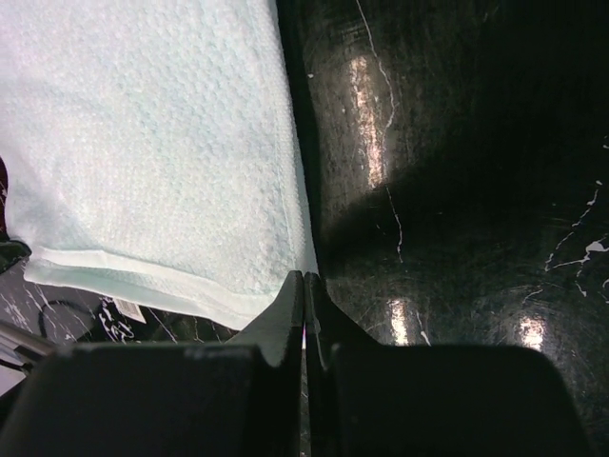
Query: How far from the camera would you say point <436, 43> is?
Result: I'd estimate 0.096 m.
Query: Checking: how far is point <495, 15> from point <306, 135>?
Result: Roughly 0.064 m in a straight line.
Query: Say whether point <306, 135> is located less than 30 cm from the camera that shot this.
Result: yes
